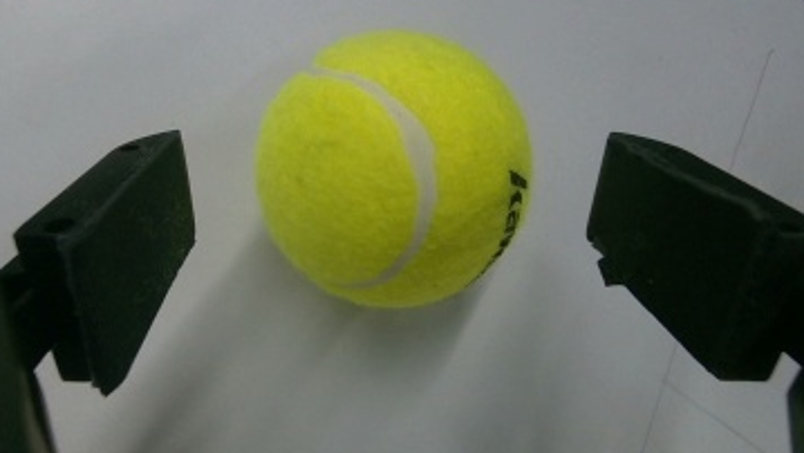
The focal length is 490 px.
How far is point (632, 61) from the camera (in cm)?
21.4
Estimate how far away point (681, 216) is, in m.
0.08
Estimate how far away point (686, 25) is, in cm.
23.4
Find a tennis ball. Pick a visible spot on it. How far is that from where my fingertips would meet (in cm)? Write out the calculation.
Where the fingertips would meet: at (381, 178), depth ≈ 10.8 cm
Tennis ball: at (395, 149), depth ≈ 9.0 cm
Ahead = object depth - fingertip depth = 9.0 - 10.8 = -1.8 cm
Right of the fingertips ≈ 0.2 cm
Down from the fingertips ≈ -0.5 cm
Distance = √(ahead² + right² + down²) = √((-1.8)² + 0.2² + (-0.5)²) = 1.9 cm
